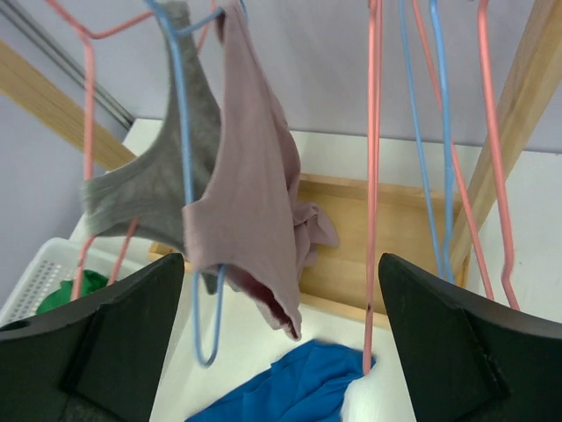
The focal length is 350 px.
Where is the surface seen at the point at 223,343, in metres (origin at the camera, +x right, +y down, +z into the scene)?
(-0.110, 0.232, 0.620)

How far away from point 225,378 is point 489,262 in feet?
1.58

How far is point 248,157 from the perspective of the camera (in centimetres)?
31.3

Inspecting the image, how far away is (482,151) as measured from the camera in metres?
0.28

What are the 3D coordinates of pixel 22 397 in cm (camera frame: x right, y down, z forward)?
(-4.6, 3.2, 6.0)

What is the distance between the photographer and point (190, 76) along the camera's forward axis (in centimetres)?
39.1

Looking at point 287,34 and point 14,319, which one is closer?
point 287,34

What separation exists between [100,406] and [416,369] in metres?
0.09

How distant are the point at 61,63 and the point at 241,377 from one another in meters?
0.79

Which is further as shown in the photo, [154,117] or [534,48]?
[154,117]

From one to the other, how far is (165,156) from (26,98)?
0.703 ft

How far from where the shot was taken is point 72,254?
0.71 m

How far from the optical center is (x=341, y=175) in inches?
27.65

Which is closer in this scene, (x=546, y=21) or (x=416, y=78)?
(x=546, y=21)

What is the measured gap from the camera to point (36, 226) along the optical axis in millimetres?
812

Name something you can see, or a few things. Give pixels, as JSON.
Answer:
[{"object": "blue hanger", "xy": [184, 176]}, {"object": "bare pink hanger", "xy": [373, 176]}]

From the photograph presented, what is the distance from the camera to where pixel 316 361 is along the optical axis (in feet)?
1.78

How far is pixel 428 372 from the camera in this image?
0.10 meters
